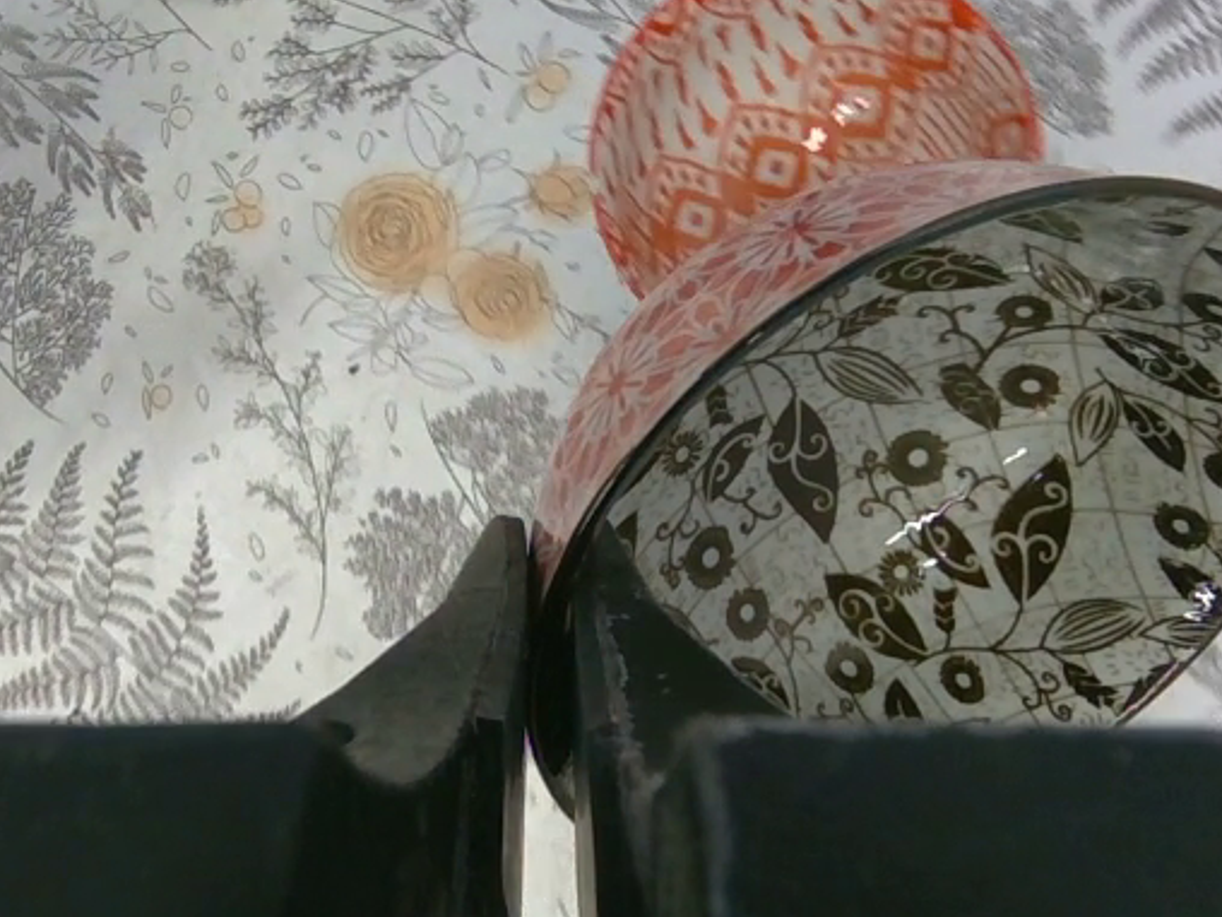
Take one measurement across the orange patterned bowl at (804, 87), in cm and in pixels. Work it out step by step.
True size ≈ 11.1 cm
Opposite edges: (587, 162), (987, 23)
Apparent size = √((987 − 587)² + (162 − 23)²) = 423 px
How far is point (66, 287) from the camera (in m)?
0.34
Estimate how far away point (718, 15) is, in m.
0.29
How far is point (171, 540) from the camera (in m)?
0.33
